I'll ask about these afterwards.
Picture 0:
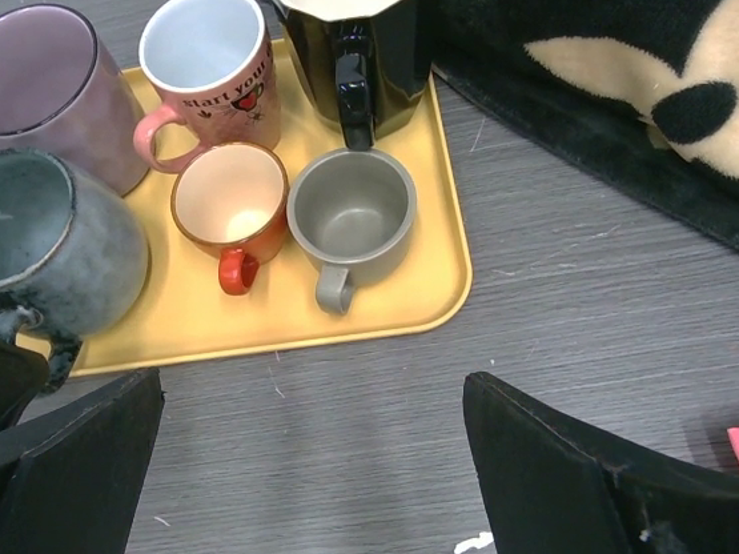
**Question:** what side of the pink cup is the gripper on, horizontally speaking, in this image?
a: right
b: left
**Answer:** a

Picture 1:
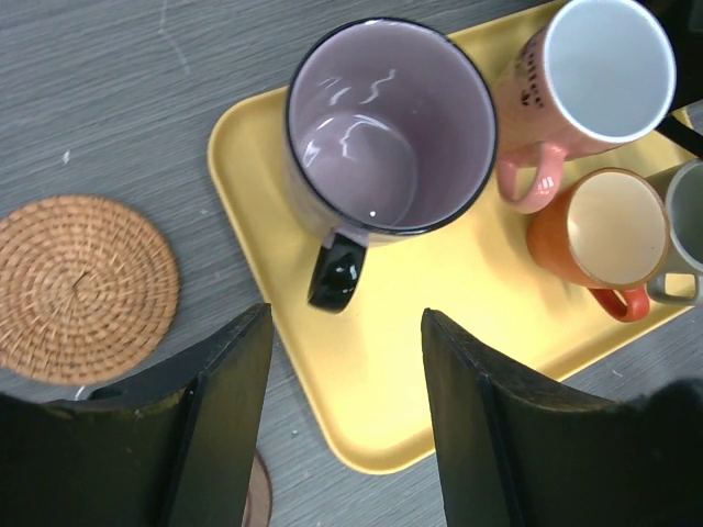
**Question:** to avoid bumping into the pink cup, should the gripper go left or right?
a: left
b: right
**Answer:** a

